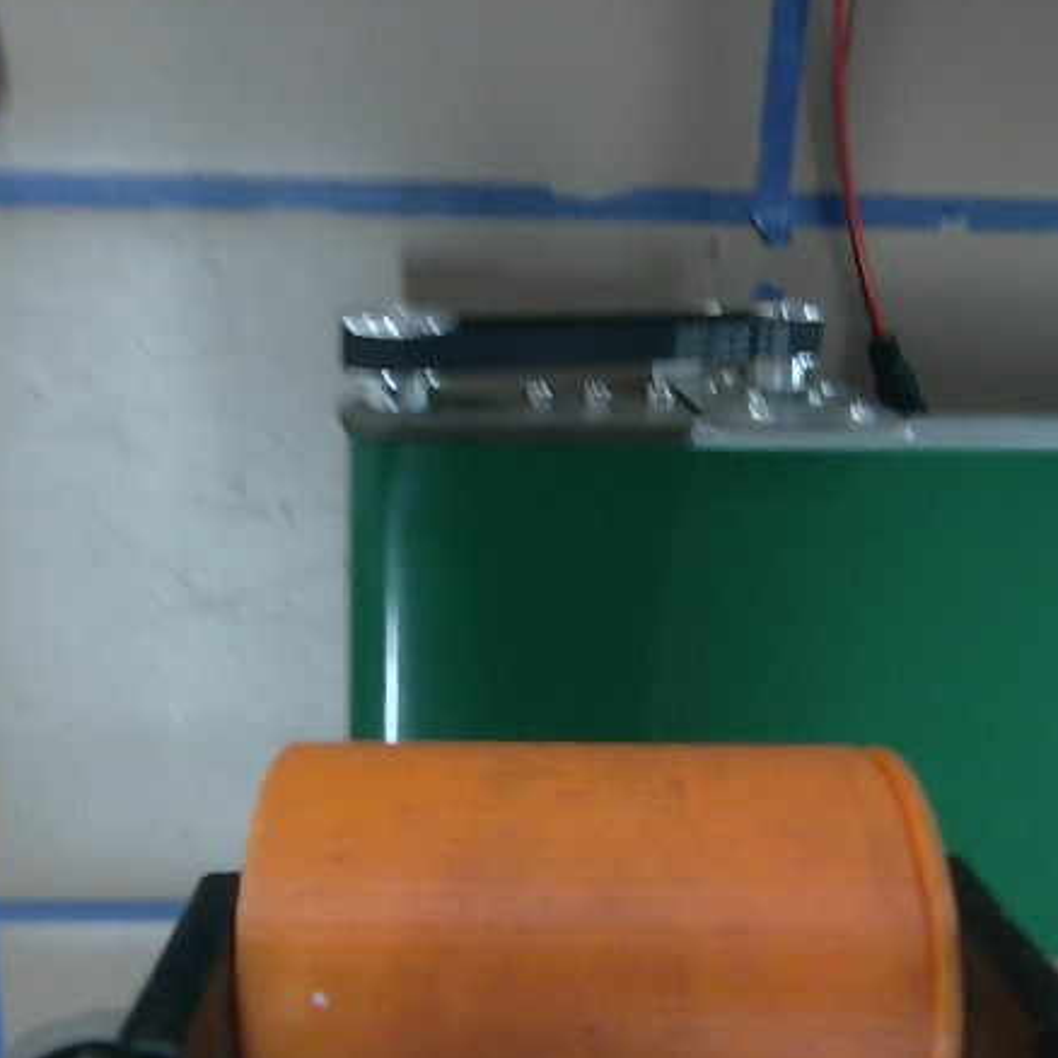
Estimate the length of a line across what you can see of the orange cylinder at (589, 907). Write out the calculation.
Physical size: about 7.7 cm
Endpoints: (240, 907), (950, 907)
Apparent size = 950 - 240 = 710 px
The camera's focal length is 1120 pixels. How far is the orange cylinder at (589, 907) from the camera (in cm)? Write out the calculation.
Distance = focal length * physical size / apparent size = 1120 * 7.7 / 710 = 12.1 cm
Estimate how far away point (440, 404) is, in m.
0.25
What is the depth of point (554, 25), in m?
0.28
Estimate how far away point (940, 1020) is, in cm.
11.8
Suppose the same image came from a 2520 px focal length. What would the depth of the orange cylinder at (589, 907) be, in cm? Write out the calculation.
Distance = focal length * physical size / apparent size = 2520 * 7.7 / 710 = 27.3 cm
